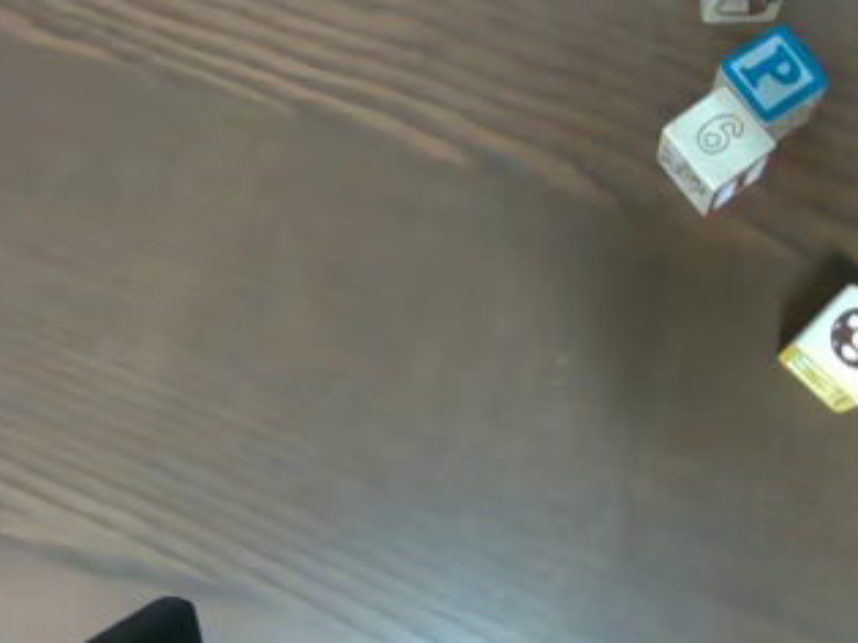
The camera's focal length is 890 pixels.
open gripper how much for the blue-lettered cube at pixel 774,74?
3.5 cm

